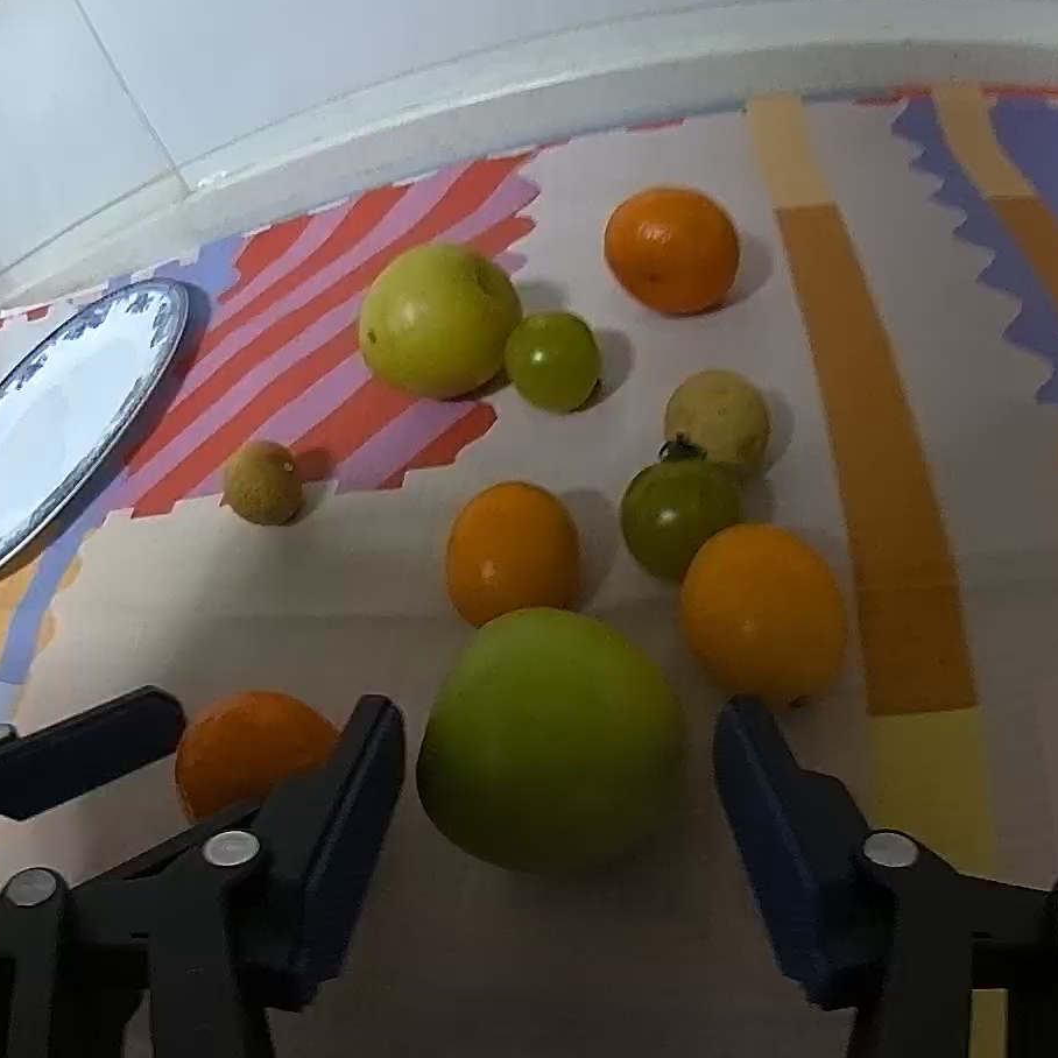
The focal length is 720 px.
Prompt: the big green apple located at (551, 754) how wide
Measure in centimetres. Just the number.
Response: 4.2

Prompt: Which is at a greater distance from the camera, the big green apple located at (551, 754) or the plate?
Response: plate

